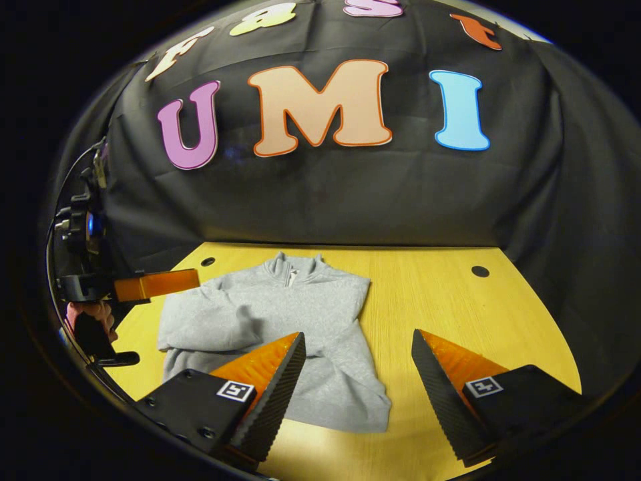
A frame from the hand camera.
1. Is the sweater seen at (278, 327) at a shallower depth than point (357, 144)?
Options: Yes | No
Yes
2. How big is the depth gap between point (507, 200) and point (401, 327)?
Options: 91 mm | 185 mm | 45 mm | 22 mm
91 mm
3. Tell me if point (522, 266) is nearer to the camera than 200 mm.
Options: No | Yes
No
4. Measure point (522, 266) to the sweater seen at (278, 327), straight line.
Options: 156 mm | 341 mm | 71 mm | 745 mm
745 mm
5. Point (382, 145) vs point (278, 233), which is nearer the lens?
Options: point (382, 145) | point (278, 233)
point (382, 145)
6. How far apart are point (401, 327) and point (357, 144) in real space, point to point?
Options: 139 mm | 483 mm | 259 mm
483 mm
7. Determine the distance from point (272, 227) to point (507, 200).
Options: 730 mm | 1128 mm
730 mm
